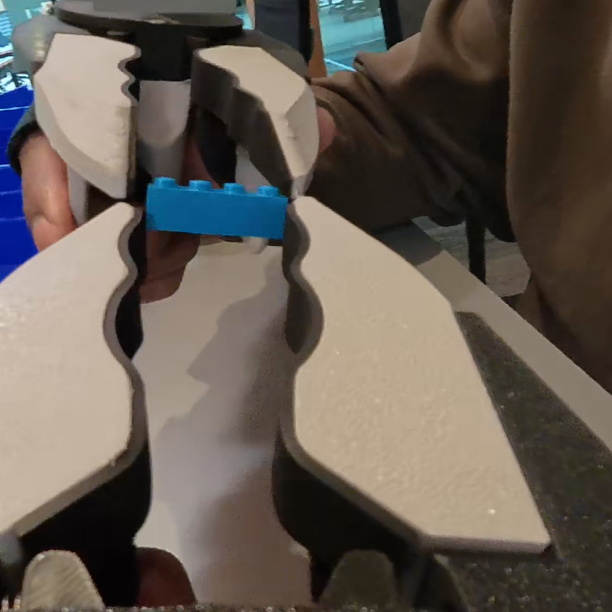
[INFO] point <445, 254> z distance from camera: 45 cm.
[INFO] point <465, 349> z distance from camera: 9 cm.
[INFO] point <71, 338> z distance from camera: 9 cm.
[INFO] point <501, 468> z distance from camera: 8 cm.
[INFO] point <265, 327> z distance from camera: 40 cm.
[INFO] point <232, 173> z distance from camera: 20 cm.
